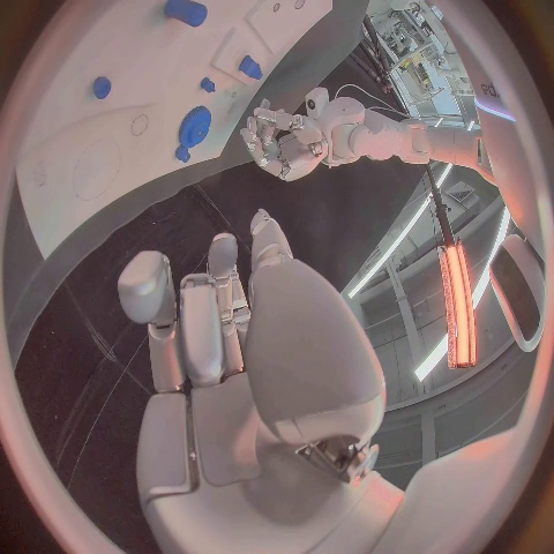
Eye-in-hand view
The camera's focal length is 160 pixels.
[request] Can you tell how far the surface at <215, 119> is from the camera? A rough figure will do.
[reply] 23 centimeters.
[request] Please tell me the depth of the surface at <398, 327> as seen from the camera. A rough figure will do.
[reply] 194 centimeters.
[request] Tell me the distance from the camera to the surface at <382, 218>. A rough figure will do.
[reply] 103 centimeters.
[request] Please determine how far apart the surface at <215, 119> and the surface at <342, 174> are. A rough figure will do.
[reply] 97 centimeters.
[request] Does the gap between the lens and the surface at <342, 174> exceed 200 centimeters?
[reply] No.
